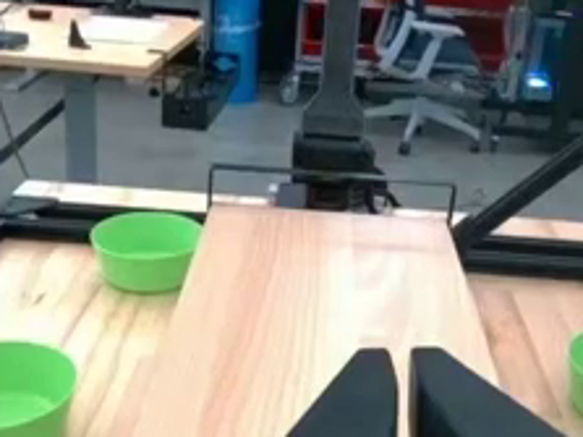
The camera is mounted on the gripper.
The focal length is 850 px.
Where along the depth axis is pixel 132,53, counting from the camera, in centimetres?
205.4
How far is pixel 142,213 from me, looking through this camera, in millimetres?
1014
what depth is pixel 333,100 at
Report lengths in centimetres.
91.1
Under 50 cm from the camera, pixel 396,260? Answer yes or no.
No
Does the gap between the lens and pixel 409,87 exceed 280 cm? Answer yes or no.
Yes
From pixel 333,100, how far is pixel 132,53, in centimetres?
124.8
